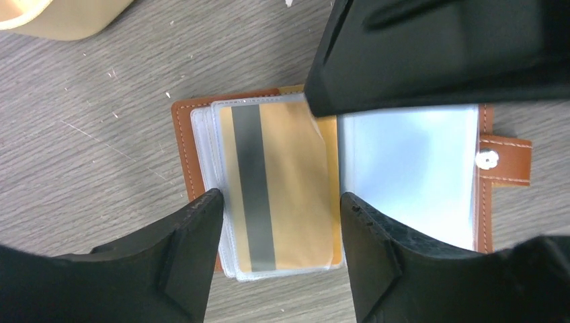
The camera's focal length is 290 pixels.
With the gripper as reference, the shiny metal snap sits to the right.
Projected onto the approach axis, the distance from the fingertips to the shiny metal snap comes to 0.007 m.
